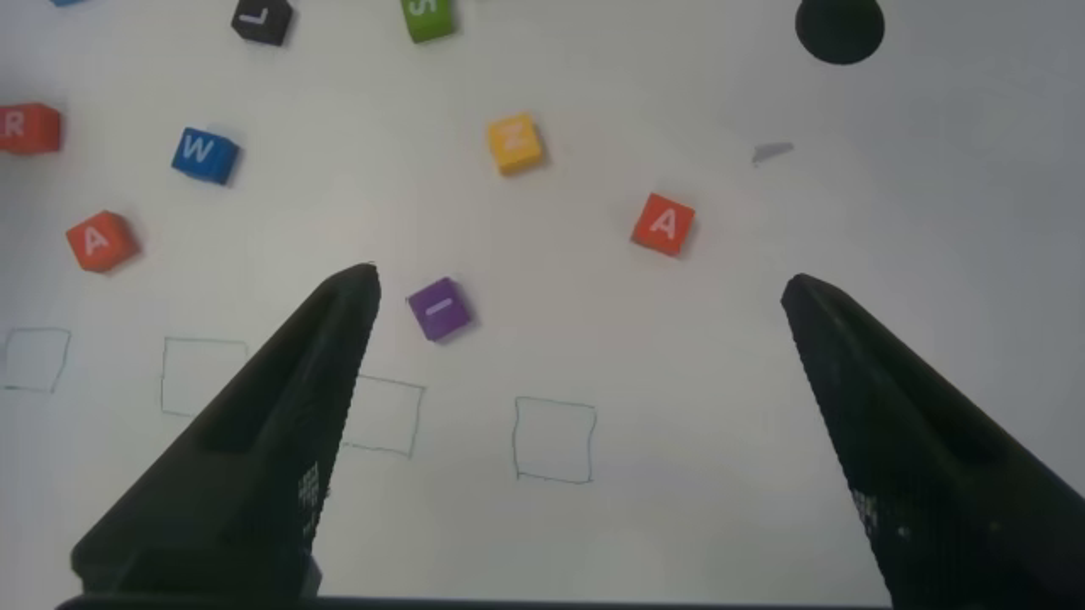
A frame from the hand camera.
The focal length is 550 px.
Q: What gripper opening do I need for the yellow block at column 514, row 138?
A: 0.030 m
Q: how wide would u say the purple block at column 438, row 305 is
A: 0.030 m
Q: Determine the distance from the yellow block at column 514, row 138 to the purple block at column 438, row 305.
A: 0.117 m
